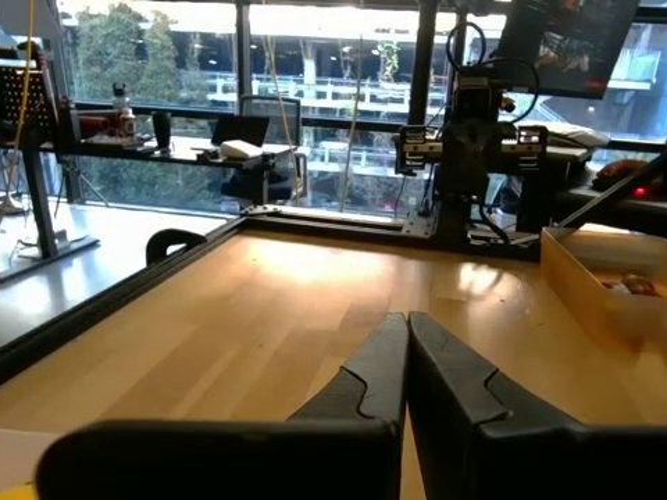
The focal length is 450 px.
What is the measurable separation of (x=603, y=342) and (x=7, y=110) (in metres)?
2.52

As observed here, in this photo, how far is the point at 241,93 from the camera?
345.4 centimetres

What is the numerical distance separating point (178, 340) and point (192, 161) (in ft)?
5.67

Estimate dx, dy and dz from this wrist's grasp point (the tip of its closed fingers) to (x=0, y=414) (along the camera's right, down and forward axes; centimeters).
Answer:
(-26.4, 10.2, 23.9)

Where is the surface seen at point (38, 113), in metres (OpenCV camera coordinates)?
(-1.323, -0.615, 2.111)

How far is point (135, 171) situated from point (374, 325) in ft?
12.36

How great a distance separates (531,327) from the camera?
49.9 cm

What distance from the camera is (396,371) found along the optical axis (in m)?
0.07

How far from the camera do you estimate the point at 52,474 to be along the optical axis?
0.04 meters

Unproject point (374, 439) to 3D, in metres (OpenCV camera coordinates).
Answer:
(0.003, 0.015, 0.035)

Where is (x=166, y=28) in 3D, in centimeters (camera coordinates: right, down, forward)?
(-121.1, -161.2, 335.9)

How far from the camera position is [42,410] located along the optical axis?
354mm

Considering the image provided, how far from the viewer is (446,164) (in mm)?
554

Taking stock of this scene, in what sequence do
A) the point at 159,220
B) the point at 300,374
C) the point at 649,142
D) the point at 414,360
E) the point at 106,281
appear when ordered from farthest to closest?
the point at 159,220 → the point at 649,142 → the point at 106,281 → the point at 300,374 → the point at 414,360

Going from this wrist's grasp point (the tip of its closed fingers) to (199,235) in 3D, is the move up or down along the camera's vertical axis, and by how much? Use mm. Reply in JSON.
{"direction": "up", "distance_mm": 41}

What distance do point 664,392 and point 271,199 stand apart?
242.2 cm

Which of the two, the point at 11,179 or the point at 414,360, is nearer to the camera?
the point at 414,360

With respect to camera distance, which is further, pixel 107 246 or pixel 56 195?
pixel 56 195

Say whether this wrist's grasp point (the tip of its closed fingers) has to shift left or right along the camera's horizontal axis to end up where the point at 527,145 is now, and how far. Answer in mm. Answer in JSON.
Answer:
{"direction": "right", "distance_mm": 224}

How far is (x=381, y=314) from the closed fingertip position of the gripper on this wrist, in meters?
0.42

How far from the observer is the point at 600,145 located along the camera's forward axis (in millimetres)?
1066

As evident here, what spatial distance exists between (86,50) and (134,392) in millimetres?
3848

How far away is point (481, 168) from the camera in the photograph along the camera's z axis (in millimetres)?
538

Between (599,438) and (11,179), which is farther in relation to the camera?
(11,179)

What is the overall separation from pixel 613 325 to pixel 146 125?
2.64 m

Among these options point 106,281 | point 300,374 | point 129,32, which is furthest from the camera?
point 129,32

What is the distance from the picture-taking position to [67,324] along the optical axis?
451mm
